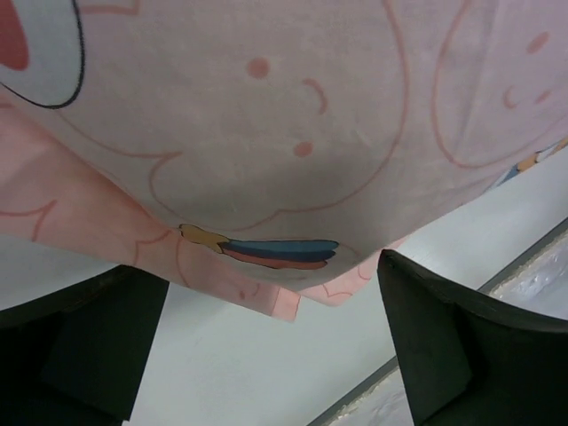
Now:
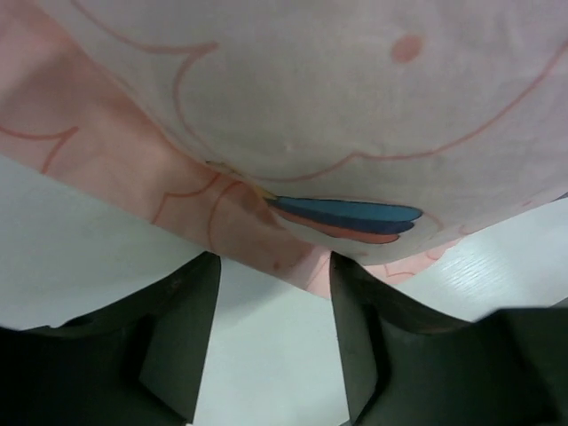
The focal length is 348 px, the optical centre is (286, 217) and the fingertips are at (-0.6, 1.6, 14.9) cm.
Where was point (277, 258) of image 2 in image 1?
[241, 289]
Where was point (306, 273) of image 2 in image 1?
[268, 300]
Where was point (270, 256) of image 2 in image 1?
[234, 287]
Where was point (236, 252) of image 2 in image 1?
[206, 286]
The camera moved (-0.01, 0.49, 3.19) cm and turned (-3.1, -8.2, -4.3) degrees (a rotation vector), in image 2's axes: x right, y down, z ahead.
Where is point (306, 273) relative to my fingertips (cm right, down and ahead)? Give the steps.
Same point in image 1: (268, 300)
Lens distortion: small
Without the rotation = (268, 300) rotated by (3.1, 8.2, 4.3) degrees = (312, 281)
Disparity in y = 281 - 273 = 8 px, too small to triangulate
Estimated depth ≈ 16.1 cm
Right of the camera = (x - centre x) * depth / focal length = (306 - 286) * 16.1 / 348 = 0.9 cm
Down from the camera = (y - centre y) * depth / focal length = (273 - 217) * 16.1 / 348 = 2.6 cm
From the fingertips = (right, down, depth) - fingertips = (0.9, 2.6, 16.1) - (-0.6, 1.6, 14.9) = (1.5, 1.0, 1.2) cm
Between the fingers? maybe
